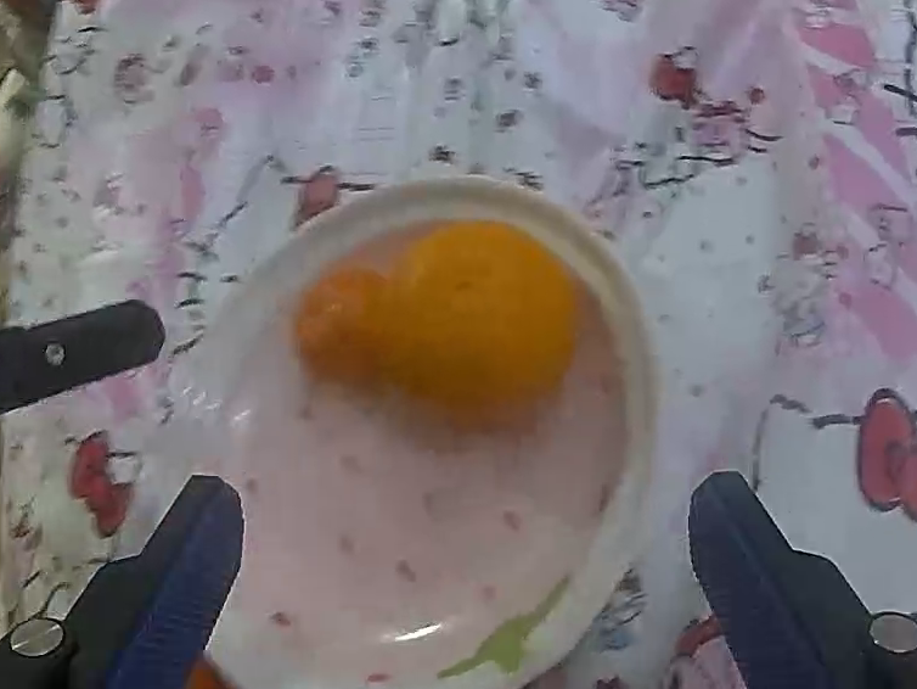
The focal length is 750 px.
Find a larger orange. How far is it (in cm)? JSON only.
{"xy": [482, 326], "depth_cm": 21.7}
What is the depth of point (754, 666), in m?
0.081
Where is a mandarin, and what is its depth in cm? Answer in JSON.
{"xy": [333, 320], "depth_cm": 26.7}
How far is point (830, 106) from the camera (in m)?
0.224
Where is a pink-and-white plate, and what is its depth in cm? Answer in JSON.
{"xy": [372, 577], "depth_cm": 24.8}
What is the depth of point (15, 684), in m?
0.064
